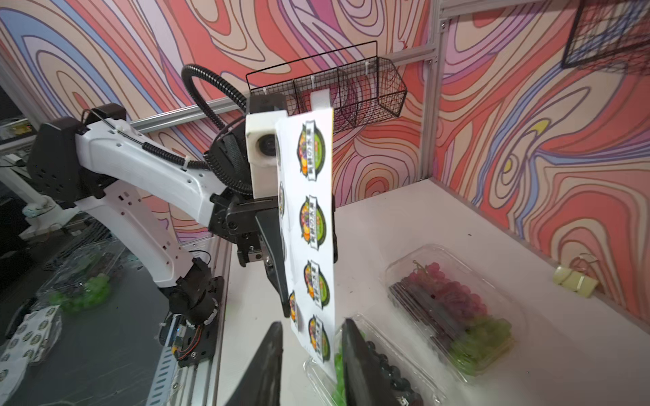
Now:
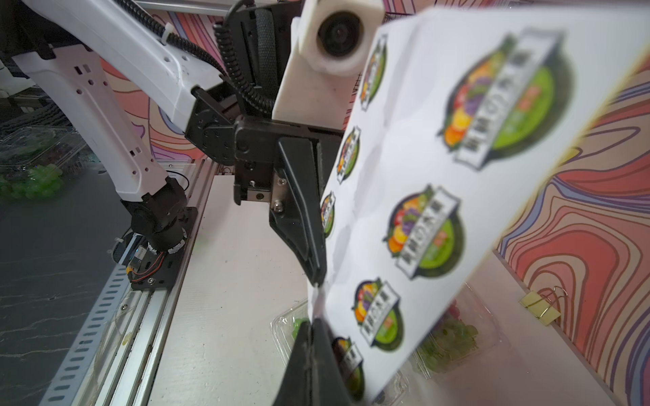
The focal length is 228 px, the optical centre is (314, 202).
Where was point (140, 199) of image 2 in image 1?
[175, 283]
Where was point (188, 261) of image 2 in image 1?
[223, 327]
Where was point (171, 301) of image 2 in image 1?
[214, 369]
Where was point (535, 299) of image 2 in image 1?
[566, 272]
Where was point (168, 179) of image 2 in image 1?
[194, 259]
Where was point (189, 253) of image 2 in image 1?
[222, 319]
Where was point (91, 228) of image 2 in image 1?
[138, 320]
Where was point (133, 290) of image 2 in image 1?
[180, 368]
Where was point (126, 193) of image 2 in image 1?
[162, 281]
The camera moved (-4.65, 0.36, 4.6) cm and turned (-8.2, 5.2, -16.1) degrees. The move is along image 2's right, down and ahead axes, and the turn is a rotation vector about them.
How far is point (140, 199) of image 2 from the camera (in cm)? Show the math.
Same point in image 1: (175, 283)
Lens distortion: small
Corrected for the turn = (175, 283) rotated by (8.2, -5.2, 16.1) degrees = (136, 207)
Shift in y = 207 - 199 = 8 px, too small to triangulate
Estimated depth ≈ 36.1 cm
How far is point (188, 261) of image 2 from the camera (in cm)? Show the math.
Same point in image 1: (223, 327)
Lens distortion: small, but non-square pixels can throw off triangulation
Estimated depth ≈ 46.8 cm
